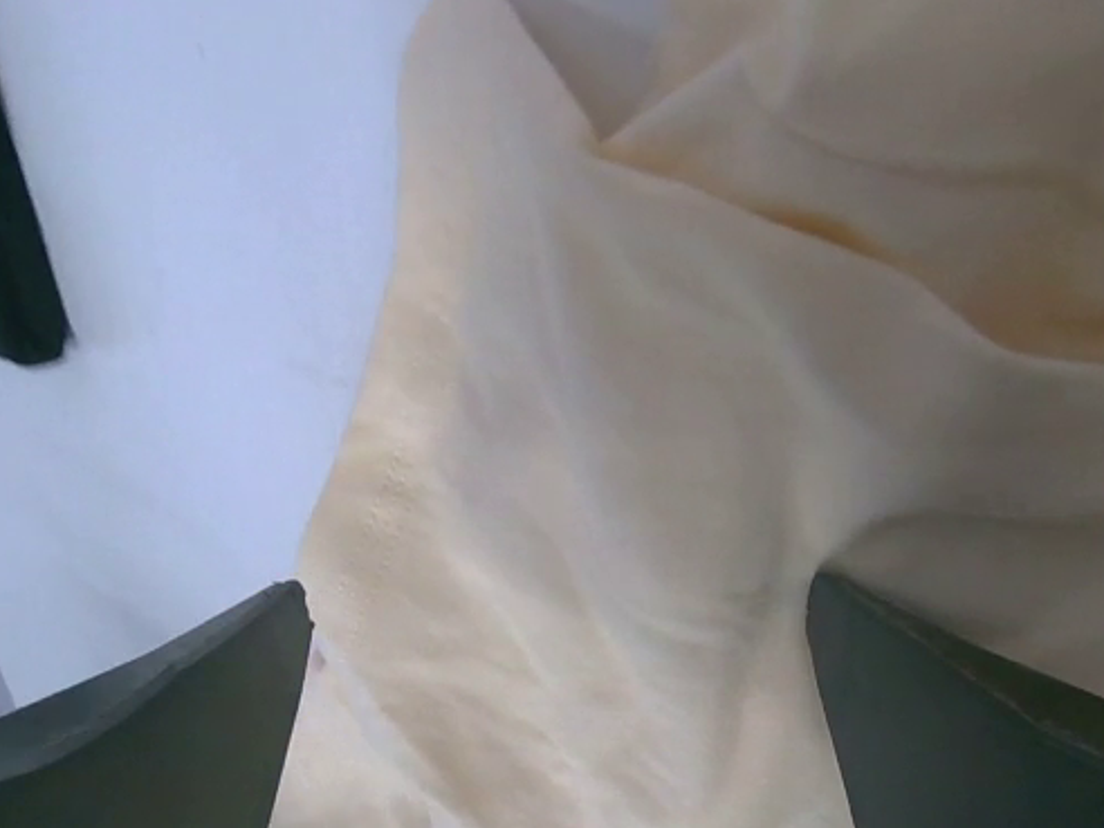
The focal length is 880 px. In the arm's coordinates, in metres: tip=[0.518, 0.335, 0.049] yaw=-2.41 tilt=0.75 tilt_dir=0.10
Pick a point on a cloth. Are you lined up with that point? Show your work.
Cloth: pixel (654, 618)
Where the gripper would land if it went straight down: (612, 547)
Error right in the image ≈ 0.010 m
Error up in the image ≈ -0.011 m
Image right, in the arm's axes = (cos(yaw), sin(yaw)) = (cos(-2.41), sin(-2.41)) = (-0.744, -0.668)
Image up, in the arm's axes = (-sin(yaw), cos(yaw)) = (0.668, -0.744)
Move = error right * image right + error up * image up = 0.010 * (-0.744, -0.668) + (-0.011) * (0.668, -0.744) = (-0.015, 0.002) m
New position = tip + move = (0.518, 0.335) + (-0.015, 0.002) = (0.503, 0.337) m
Length of the move = sqrt((-0.015)^2 + 0.002^2) = 0.015 m
Lined up (within 0.02 m)? 0.015 < 0.02, so yes
